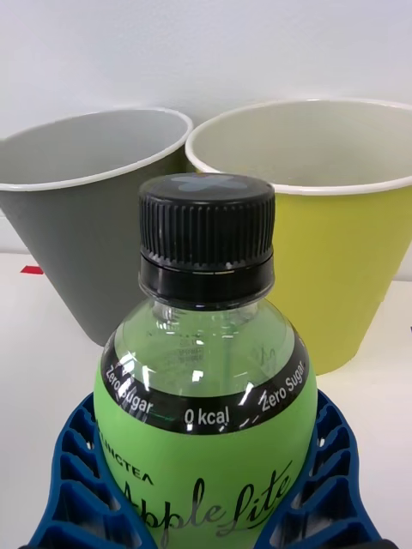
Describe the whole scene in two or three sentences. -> A drink bottle with a dark cap and a bright green label is held between blue gripper fingers in the foreground. Behind it, two open bins, one gray and one yellow-green, stand side by side on a white surface. The background is a plain, pale wall.
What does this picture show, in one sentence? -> A blue gripper holds a green-labelled drink bottle in front of two open bins on a white surface.
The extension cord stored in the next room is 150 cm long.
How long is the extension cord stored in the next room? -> 150 cm
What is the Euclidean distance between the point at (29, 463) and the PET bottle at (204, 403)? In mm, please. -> 325 mm
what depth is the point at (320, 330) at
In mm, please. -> 304 mm
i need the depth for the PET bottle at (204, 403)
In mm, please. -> 80 mm
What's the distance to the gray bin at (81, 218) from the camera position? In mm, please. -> 270 mm
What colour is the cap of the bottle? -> The bottle's cap is black.
